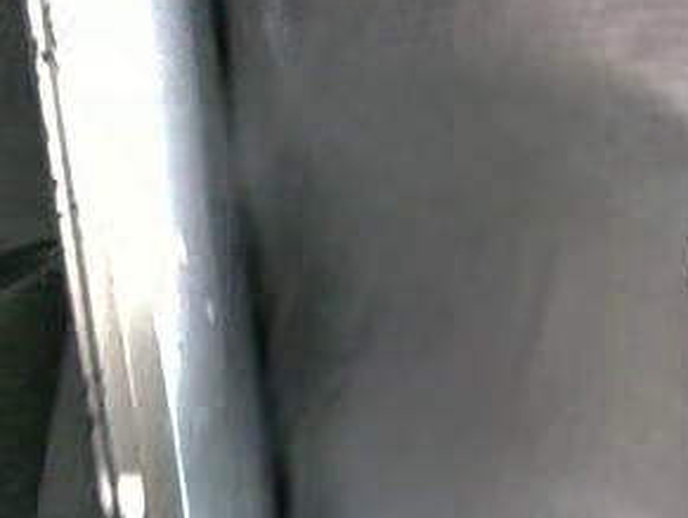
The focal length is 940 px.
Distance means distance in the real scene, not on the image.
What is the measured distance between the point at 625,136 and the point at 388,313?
48mm

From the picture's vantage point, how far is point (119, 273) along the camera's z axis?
0.075m

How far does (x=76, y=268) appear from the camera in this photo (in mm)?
73

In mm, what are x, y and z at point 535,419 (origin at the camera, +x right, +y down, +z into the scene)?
(26, 22, 132)

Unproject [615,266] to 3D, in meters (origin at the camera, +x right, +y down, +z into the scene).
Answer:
(0.033, 0.001, 0.117)

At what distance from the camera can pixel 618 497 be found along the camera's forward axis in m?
0.126

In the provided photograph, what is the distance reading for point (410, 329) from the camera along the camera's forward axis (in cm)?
14.1

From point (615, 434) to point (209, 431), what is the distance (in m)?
0.058

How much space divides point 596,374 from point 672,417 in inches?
0.41

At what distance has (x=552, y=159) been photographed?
0.117 m

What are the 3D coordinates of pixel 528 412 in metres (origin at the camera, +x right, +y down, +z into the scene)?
(0.025, 0.021, 0.132)

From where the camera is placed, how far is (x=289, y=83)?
0.140 metres

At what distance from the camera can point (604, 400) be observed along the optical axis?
124mm

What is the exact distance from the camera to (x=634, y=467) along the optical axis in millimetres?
124

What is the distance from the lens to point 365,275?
0.143 m

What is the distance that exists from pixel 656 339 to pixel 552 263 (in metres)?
0.016
